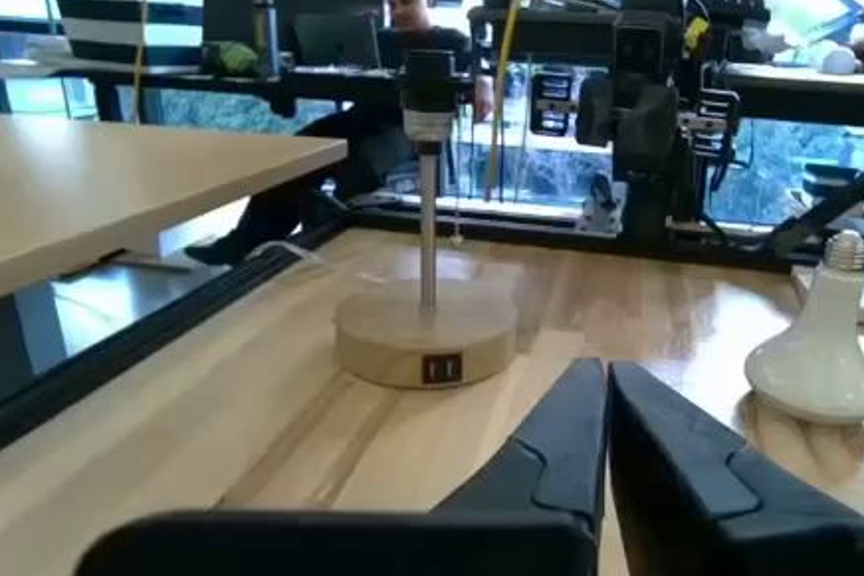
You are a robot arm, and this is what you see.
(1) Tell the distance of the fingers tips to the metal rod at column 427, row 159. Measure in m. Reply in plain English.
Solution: 0.374 metres from the fingertips.
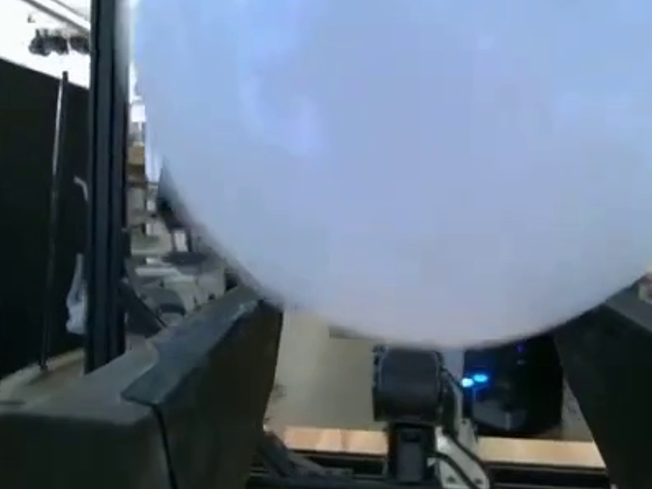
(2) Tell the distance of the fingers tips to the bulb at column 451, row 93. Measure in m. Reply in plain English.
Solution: 0.060 metres from the fingertips.
